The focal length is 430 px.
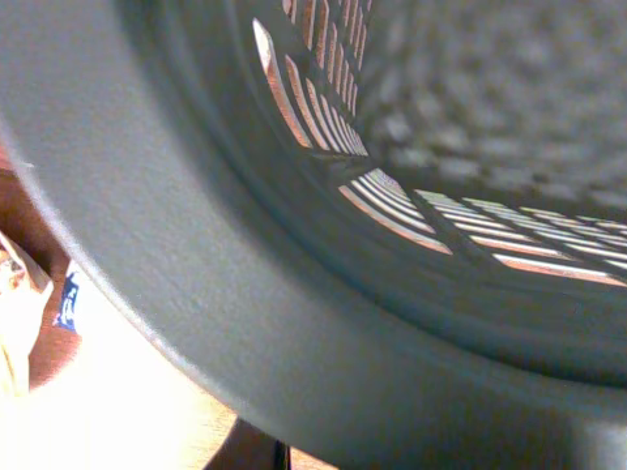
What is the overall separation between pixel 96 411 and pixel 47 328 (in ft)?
0.261

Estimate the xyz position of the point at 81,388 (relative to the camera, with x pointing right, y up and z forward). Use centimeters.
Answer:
(-19.1, -12.7, 35.6)

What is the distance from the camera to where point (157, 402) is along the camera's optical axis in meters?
0.350

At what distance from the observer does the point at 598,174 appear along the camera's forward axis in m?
0.270

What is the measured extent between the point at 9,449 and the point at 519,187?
0.458 meters

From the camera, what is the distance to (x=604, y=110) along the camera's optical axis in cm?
26.7

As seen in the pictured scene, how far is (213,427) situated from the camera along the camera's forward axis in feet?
1.139

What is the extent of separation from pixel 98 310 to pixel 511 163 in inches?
11.38

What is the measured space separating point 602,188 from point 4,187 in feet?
1.458

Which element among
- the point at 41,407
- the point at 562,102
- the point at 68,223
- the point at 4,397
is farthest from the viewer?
the point at 41,407

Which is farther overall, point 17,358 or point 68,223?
point 17,358

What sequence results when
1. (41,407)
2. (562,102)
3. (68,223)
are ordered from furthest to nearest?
(41,407) → (562,102) → (68,223)

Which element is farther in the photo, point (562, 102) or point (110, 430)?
point (110, 430)

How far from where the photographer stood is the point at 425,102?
27.7 centimetres

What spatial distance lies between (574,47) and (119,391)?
421mm

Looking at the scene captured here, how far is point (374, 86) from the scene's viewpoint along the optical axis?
0.278 m

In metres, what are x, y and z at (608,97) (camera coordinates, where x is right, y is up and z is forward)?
(0.193, 0.090, 0.266)

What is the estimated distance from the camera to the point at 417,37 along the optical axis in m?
0.274

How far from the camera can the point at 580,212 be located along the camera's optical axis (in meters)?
0.272

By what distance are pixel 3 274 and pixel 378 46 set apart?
0.295 meters

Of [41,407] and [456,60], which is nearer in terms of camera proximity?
[456,60]

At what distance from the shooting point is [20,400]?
36.1 centimetres

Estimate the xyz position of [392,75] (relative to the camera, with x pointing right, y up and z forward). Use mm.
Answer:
(52, 106, 278)
